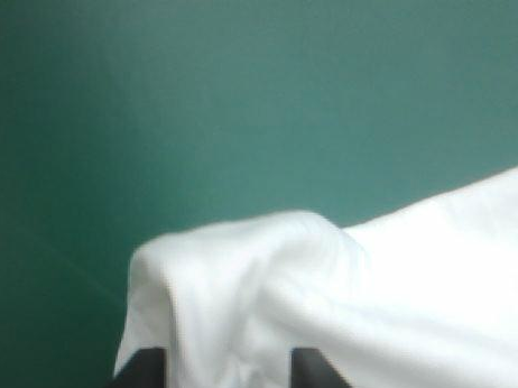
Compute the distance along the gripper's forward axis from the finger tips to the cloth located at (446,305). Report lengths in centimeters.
~5.3 centimeters
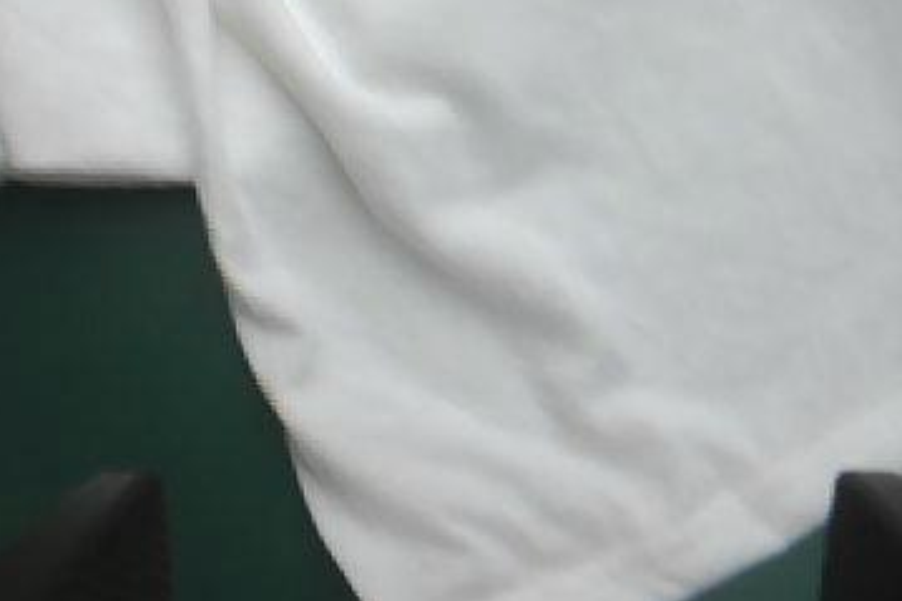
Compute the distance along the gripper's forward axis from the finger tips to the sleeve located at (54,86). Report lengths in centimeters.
~21.4 centimeters
